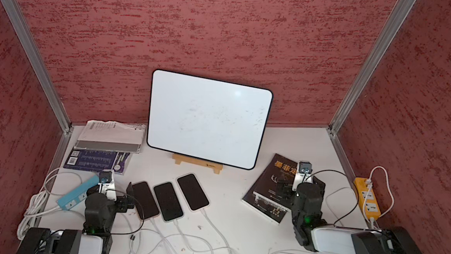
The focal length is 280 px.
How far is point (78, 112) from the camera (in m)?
1.23
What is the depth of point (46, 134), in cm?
112.1
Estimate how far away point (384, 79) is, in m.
0.97
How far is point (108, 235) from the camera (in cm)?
73.4
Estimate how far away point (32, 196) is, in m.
1.01
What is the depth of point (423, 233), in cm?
80.2
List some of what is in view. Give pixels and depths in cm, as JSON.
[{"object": "white board with black frame", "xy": [220, 122], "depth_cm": 98.3}, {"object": "white coiled cable left edge", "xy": [33, 210], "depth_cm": 98.0}, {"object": "purple and grey booklet", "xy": [103, 146], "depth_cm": 111.3}, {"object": "white power strip cord", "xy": [369, 182], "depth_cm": 101.6}]
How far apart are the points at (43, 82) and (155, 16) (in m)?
0.51
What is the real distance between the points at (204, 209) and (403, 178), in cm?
63.8
